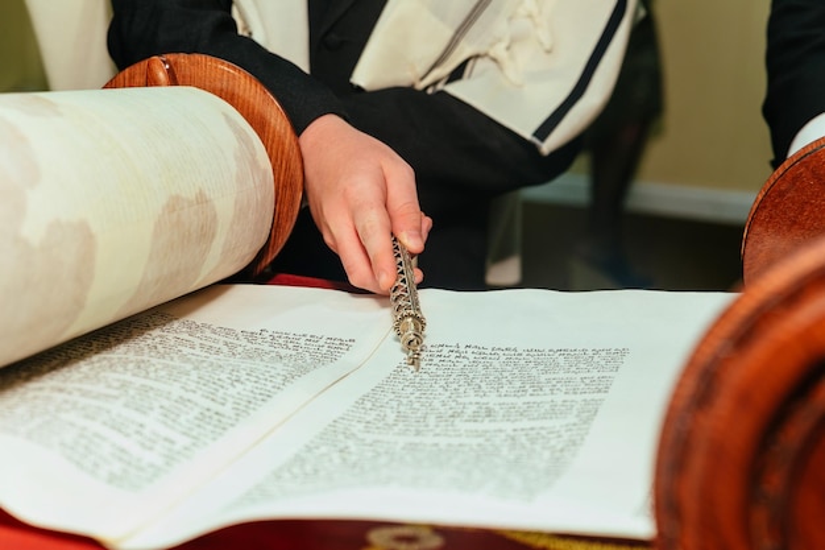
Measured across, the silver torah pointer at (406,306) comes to 2cm.
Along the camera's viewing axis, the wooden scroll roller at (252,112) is 122cm out.
